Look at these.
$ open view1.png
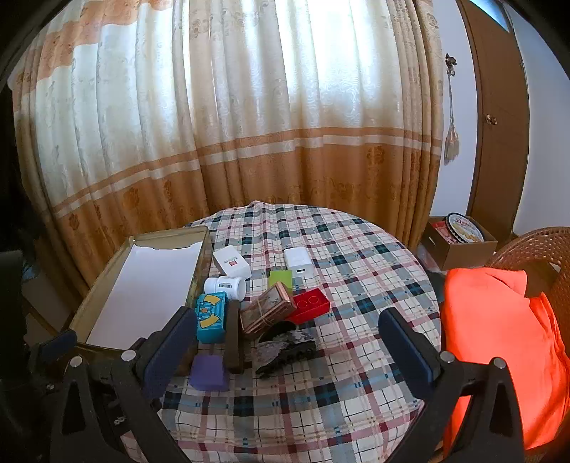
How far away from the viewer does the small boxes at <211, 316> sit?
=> About 0.246 m.
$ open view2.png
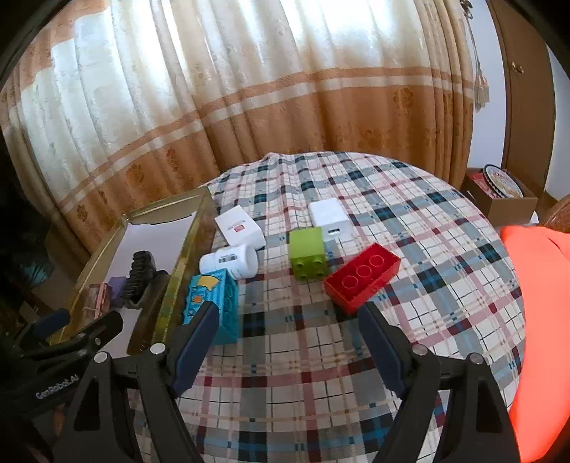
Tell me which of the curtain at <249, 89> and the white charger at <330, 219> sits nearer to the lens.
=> The white charger.
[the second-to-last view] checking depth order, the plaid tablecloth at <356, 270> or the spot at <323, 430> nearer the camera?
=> The spot at <323, 430>.
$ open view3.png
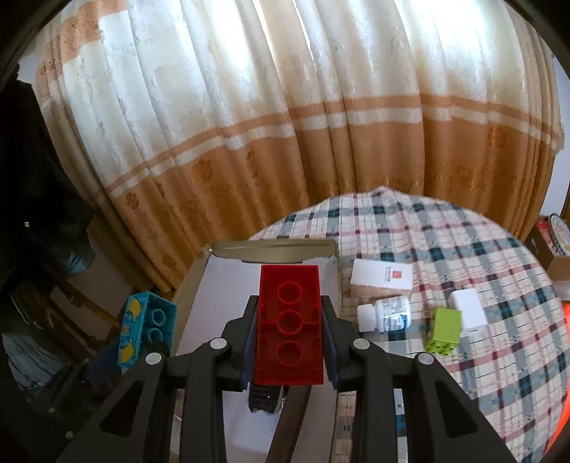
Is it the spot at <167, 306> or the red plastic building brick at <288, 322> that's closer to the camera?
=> The red plastic building brick at <288, 322>.
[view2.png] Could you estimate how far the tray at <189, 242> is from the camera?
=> About 0.217 m.
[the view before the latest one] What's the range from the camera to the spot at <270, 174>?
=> About 0.391 m.
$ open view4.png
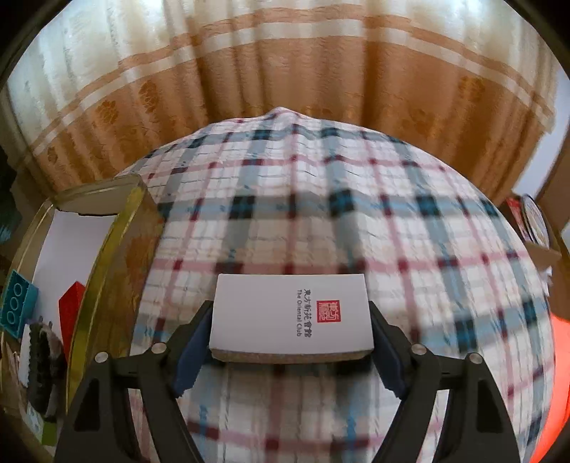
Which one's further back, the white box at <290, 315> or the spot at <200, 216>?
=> The spot at <200, 216>.
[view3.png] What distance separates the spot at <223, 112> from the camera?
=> About 0.452 m.
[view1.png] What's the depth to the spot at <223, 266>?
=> About 0.338 m.
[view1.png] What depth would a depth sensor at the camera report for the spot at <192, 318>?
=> About 0.097 m.
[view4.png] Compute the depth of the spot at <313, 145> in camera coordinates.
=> About 0.206 m.
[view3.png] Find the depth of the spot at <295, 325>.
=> About 0.102 m.
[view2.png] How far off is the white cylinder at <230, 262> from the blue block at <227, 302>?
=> About 0.041 m.
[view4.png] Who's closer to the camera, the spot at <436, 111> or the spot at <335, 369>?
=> The spot at <335, 369>.
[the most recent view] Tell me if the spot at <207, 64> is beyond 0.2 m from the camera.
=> Yes.
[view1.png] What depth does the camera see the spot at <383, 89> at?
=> About 0.590 m.
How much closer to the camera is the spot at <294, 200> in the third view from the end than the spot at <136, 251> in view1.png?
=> 0.082 m.
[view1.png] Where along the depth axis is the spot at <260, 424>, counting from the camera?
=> About 0.152 m.
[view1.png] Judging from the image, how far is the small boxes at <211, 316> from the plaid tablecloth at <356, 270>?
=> About 0.224 m.
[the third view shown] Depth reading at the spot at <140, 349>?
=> About 0.115 m.
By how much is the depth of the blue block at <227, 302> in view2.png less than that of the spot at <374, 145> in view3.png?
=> 0.277 m.
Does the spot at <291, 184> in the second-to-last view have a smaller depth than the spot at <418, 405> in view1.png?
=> No.
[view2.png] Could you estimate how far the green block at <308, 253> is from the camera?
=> About 0.190 m.
